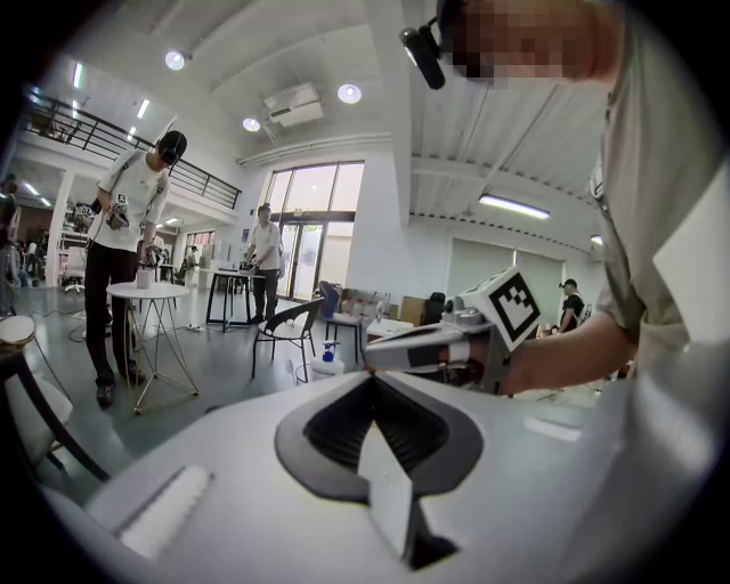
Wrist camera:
Distance of pixel 246,236 from the lens (feet)? Reply in plain English.
The estimated depth of pixel 246,236 from the camera is 15.7 ft.
Distance of pixel 282,325 from the lens (feet)? Reply in plain English.
The estimated depth of pixel 282,325 from the camera is 4.7 ft.
Distance of pixel 511,194 from the lens (feet)? Reply in plain English.
The estimated depth of pixel 511,194 from the camera is 7.1 ft.
Distance of pixel 379,146 from the lens (feet)? Reply in plain English.
The estimated depth of pixel 379,146 from the camera is 13.3 ft.
